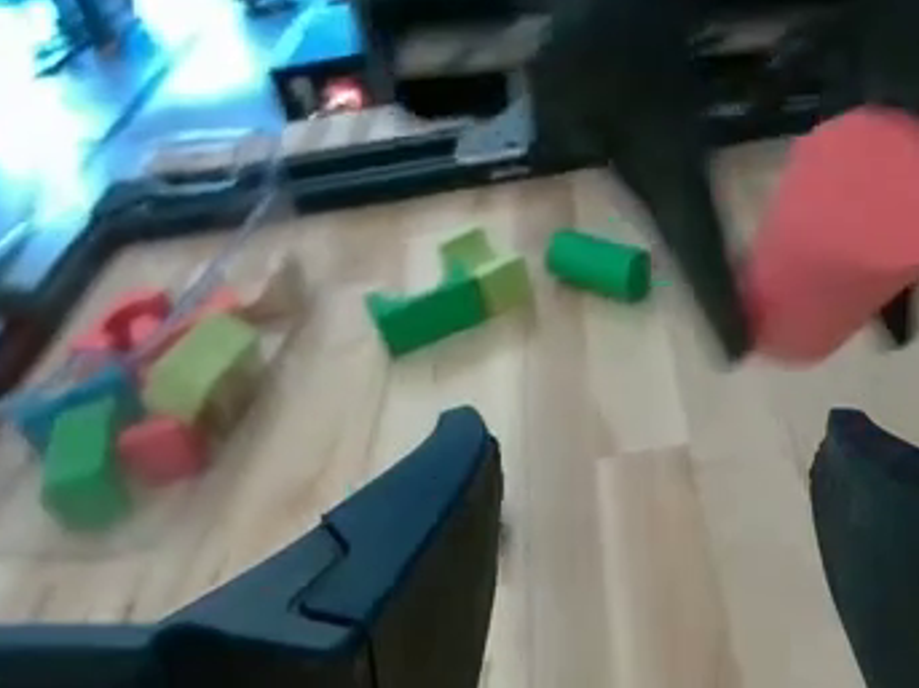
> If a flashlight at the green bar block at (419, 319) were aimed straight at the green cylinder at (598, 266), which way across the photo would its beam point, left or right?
Right
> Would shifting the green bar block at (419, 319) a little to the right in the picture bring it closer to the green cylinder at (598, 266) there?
Yes
